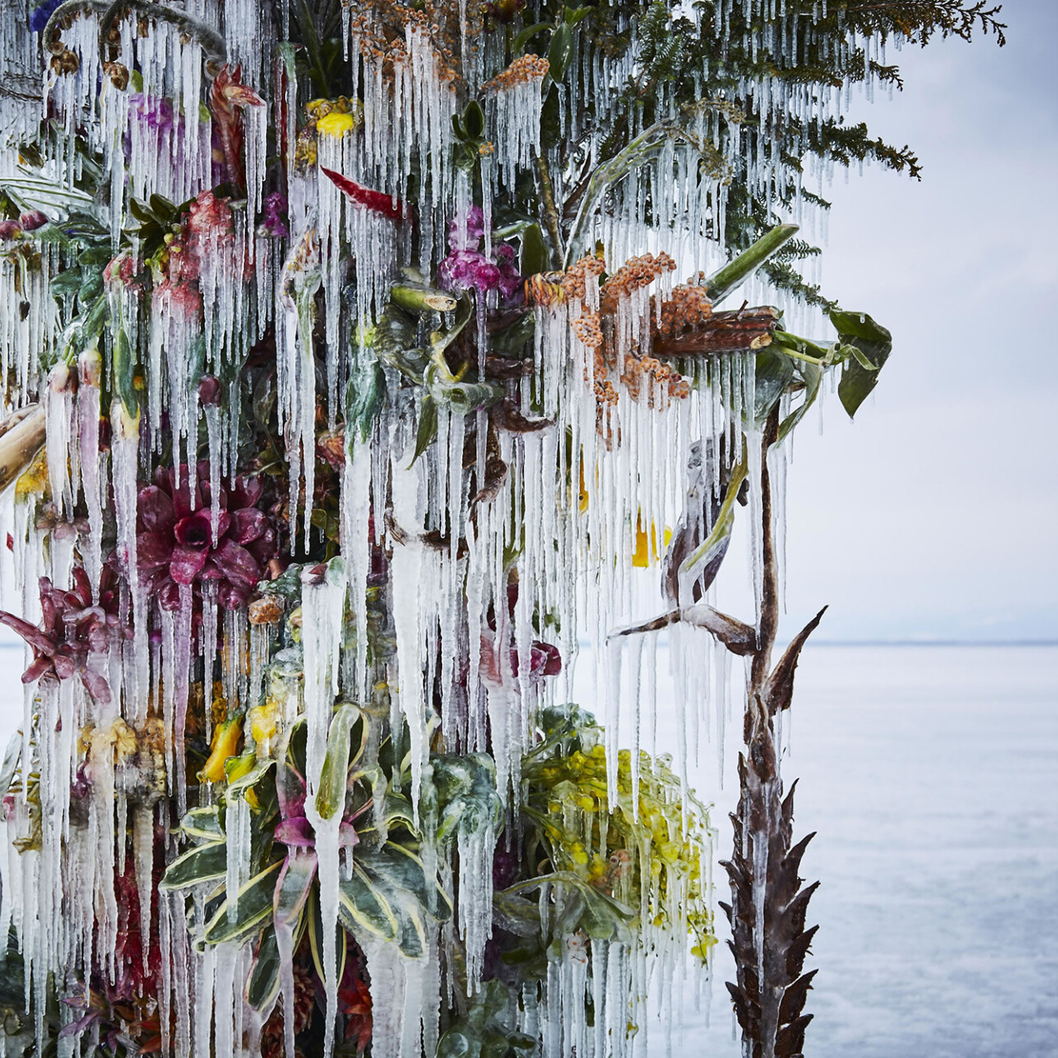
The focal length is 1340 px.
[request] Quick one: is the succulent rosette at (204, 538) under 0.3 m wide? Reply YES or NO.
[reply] YES
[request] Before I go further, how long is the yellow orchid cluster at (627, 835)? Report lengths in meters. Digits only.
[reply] 0.26
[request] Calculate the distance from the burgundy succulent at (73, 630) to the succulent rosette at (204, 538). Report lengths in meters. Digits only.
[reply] 0.16
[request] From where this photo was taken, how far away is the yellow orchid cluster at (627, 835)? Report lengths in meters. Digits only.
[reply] 1.41
